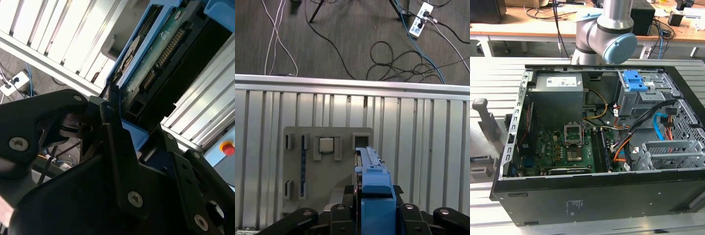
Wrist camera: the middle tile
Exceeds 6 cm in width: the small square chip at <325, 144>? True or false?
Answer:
false
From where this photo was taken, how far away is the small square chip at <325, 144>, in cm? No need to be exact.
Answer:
Roughly 44 cm.
